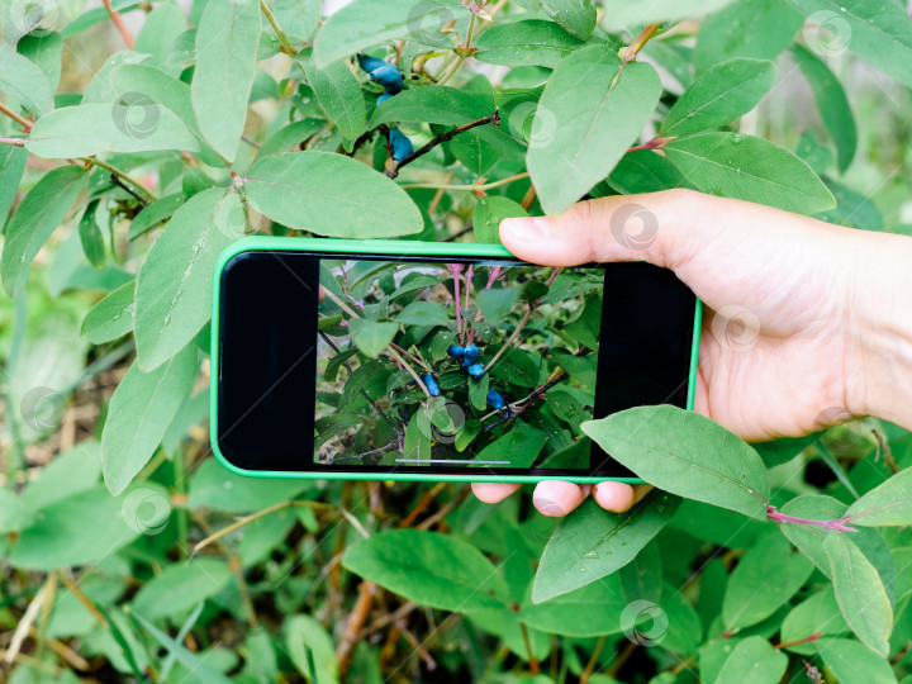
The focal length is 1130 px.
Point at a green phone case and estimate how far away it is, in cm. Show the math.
Position in the image: (385, 251)
Edges: (214, 316), (693, 403)
Size in pixels = sqrt((693 - 214)^2 + (403 - 316)^2) = 487 px
Real size: about 14.6 cm
Distance = focal length * real size / size in pixels = 1130 * 14.6 / 487 = 33.9 cm
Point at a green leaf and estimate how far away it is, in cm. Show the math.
Position in the image: (685, 456)
Edges: (582, 423), (768, 490)
Size in pixels = sqrt((768 - 582)^2 + (490 - 423)^2) = 198 px
Real size: about 5.4 cm
Distance = focal length * real size / size in pixels = 1130 * 5.4 / 198 = 30.8 cm
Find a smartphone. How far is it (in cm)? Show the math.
Position in the image: (435, 359)
Edges: (210, 359), (697, 355)
Size in pixels = sqrt((697 - 210)^2 + (359 - 355)^2) = 487 px
Real size: about 15.4 cm
Distance = focal length * real size / size in pixels = 1130 * 15.4 / 487 = 35.7 cm
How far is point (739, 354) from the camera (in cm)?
39.2
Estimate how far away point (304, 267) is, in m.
0.342
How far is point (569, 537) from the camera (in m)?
0.335
